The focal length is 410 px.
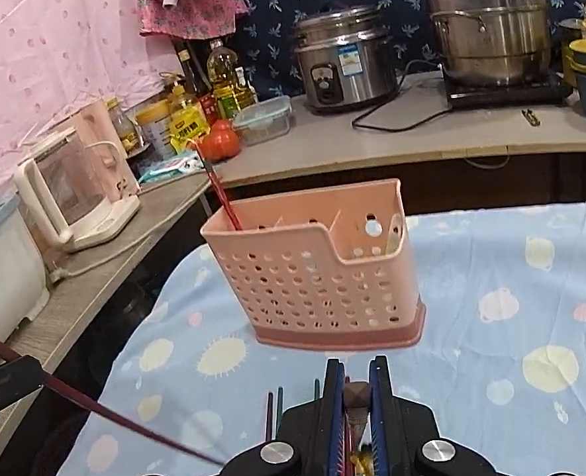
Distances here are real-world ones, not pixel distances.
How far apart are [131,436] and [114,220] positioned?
44.4 centimetres

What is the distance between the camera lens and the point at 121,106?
3.667ft

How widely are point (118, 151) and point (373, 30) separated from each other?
658 millimetres

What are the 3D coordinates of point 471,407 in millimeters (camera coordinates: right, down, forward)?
(142, 137, 290)

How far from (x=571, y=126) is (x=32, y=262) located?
966 millimetres

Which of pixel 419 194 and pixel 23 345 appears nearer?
pixel 23 345

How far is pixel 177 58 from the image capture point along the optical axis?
122.0 centimetres

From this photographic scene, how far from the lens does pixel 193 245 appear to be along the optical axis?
36.14 inches

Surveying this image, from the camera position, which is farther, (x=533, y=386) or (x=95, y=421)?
(x=95, y=421)

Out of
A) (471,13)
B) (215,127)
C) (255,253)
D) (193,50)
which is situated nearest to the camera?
(255,253)

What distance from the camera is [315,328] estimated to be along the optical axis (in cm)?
40.0

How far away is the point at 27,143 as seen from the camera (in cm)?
80.3

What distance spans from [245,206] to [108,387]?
0.30 meters

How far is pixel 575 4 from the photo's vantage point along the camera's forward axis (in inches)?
30.62

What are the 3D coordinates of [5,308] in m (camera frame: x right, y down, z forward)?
(-0.448, 0.093, 0.512)

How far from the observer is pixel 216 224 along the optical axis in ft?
1.36

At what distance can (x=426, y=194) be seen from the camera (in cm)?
82.4
